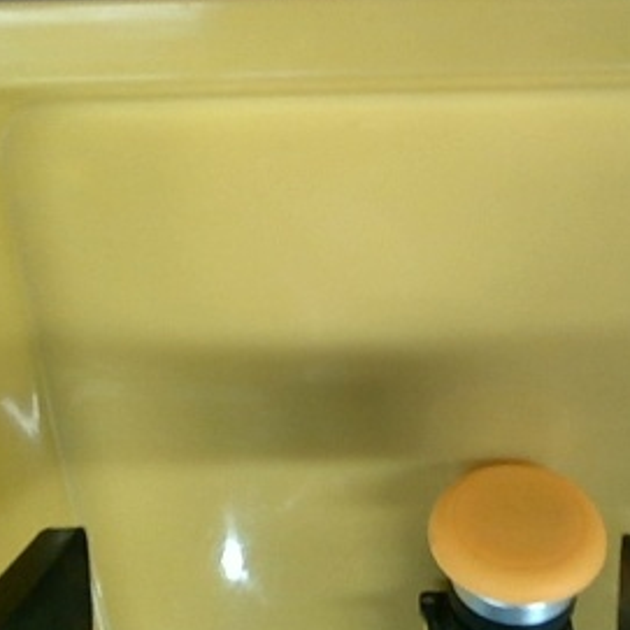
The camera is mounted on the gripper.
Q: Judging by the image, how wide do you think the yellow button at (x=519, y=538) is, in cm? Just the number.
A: 3.8
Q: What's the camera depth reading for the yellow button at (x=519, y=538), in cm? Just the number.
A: 19.5
